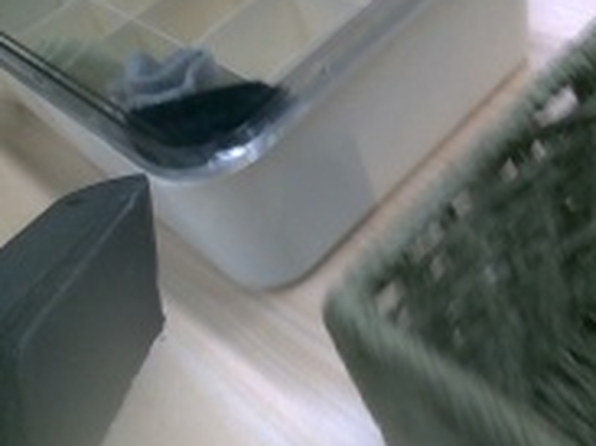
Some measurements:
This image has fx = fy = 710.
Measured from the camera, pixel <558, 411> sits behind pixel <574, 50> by 59 mm.
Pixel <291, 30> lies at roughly 367 mm from the camera.
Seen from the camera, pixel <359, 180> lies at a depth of 279 mm.
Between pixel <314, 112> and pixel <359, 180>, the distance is 47 mm.
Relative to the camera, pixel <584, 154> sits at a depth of 170 mm.
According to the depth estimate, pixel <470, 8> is 273 mm from the camera.
